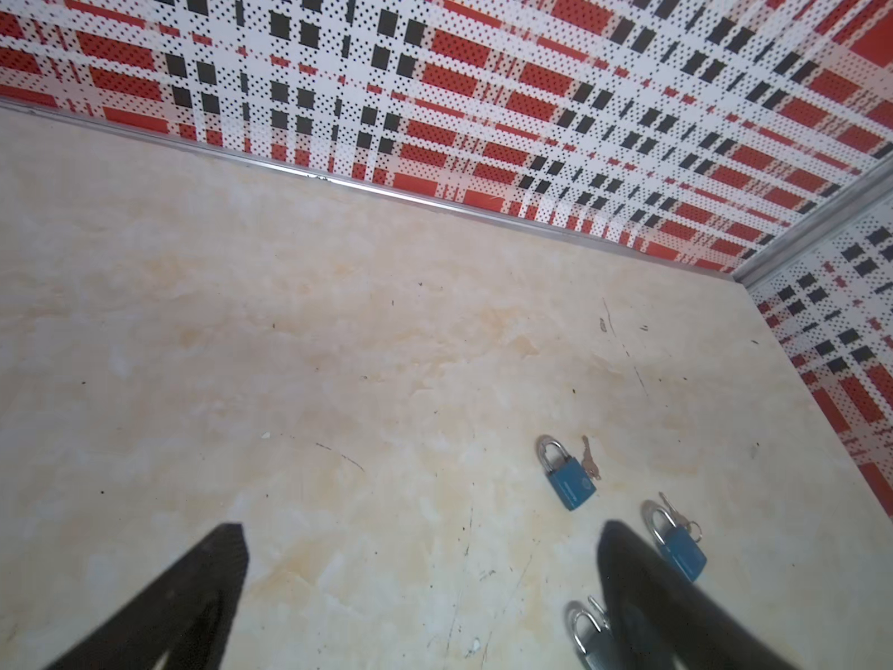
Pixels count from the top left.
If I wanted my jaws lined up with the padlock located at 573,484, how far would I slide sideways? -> Maybe 6.0 inches to the right.
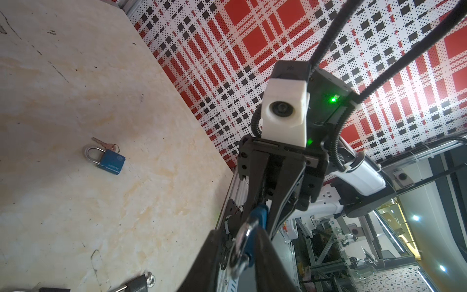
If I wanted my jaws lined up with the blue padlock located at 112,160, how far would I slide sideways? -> Maybe 9.1 inches to the left.
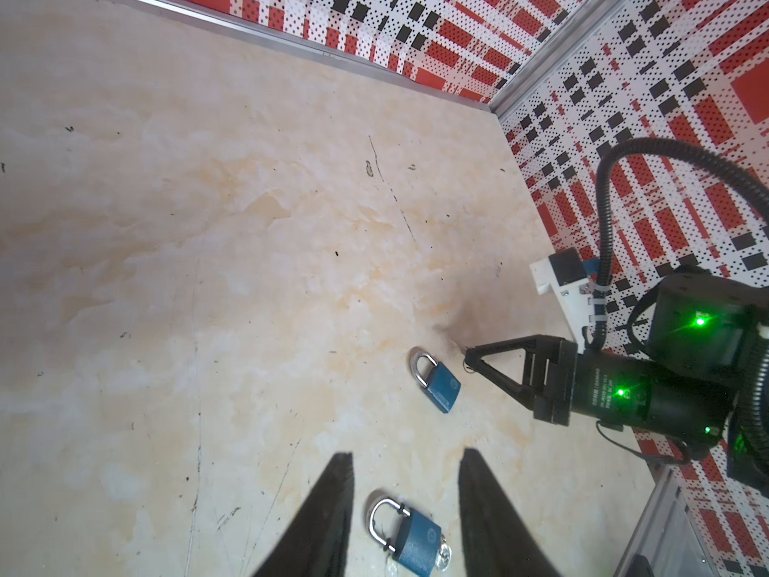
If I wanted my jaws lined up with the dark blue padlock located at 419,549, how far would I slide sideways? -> Maybe 0.5 inches to the right.
